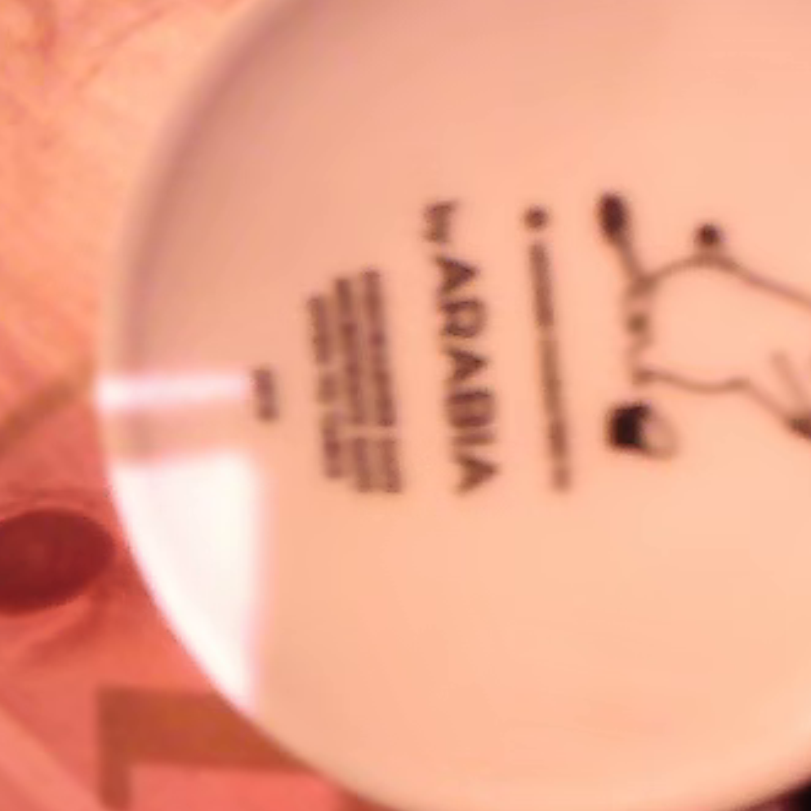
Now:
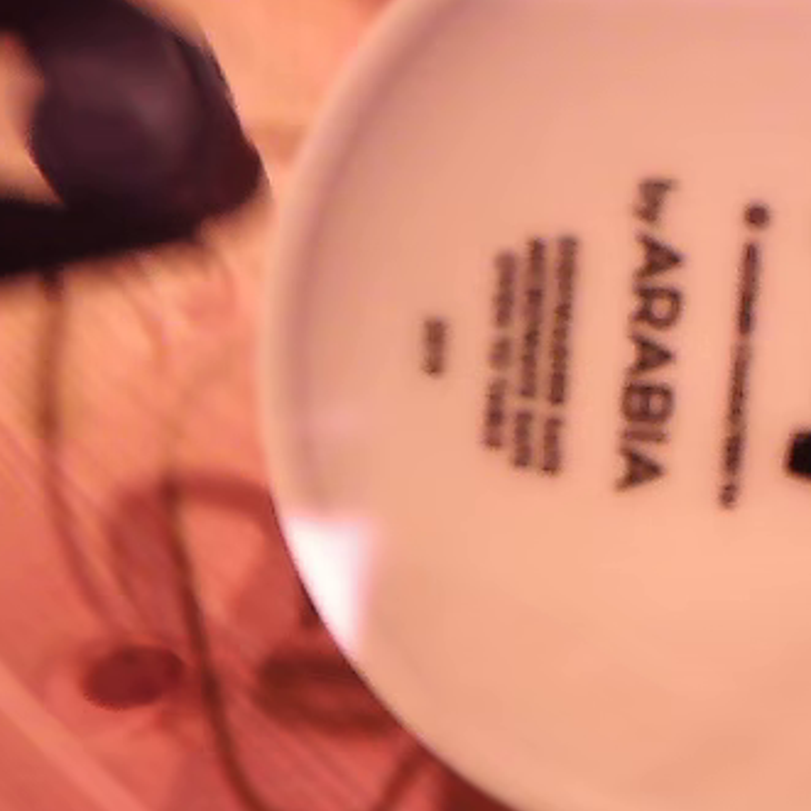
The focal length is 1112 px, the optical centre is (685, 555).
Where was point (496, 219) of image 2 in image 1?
moved
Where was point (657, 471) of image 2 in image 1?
moved
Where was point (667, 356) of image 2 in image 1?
moved
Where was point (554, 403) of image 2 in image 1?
moved
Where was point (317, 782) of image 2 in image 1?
hidden
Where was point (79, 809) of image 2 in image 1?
out of view
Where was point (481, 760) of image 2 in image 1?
moved
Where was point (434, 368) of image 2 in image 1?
moved
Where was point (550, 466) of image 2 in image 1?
moved
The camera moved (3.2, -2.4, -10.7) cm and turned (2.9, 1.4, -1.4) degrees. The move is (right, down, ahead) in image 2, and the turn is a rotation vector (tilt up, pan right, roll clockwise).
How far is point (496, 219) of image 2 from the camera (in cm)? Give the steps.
Same point in image 1: it moved, so can't triangulate
Estimated depth: about 7.8 cm
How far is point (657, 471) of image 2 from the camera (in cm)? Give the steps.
Same point in image 1: it moved, so can't triangulate
Estimated depth: about 7.8 cm
